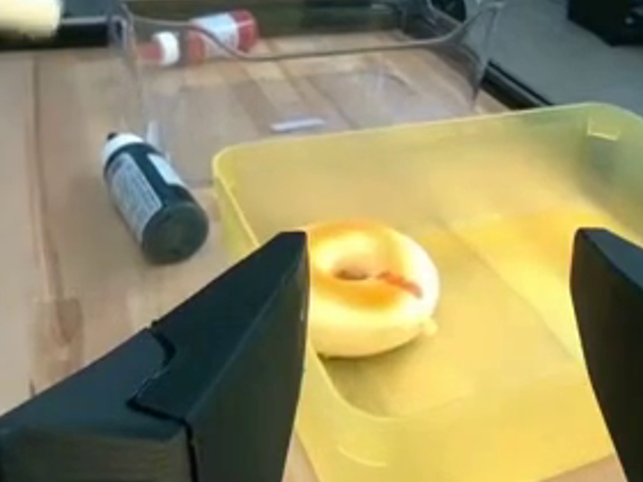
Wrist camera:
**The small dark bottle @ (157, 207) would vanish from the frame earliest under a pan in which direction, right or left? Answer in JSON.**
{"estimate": "right"}

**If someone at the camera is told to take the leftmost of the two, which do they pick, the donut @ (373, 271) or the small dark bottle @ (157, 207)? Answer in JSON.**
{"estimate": "the small dark bottle"}

